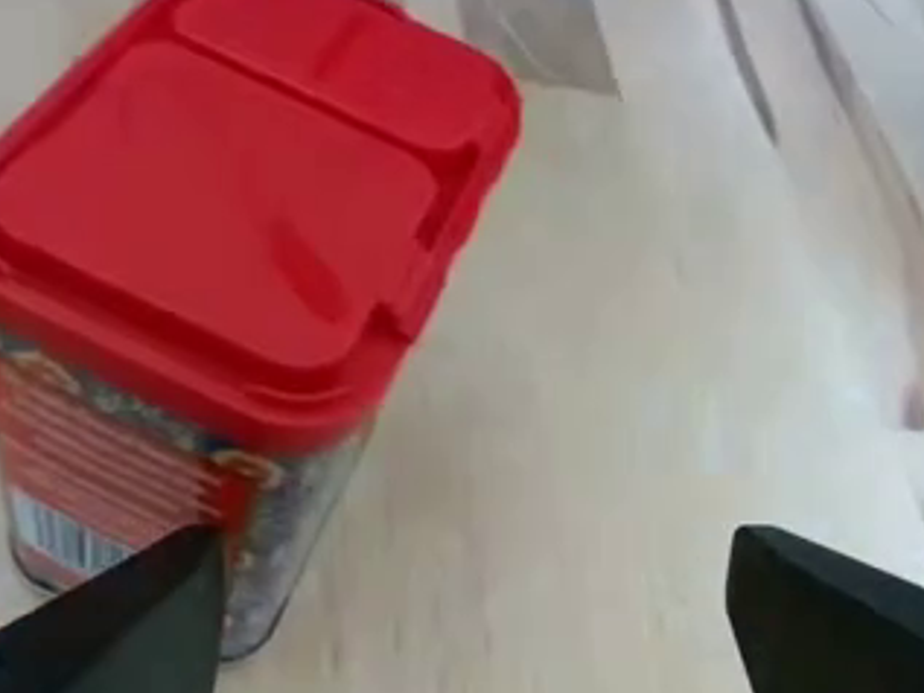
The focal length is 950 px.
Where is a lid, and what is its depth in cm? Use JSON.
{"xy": [208, 219], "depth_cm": 9.4}
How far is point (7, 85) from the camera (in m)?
0.208
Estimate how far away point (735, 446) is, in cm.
20.4
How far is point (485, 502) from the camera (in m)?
0.181
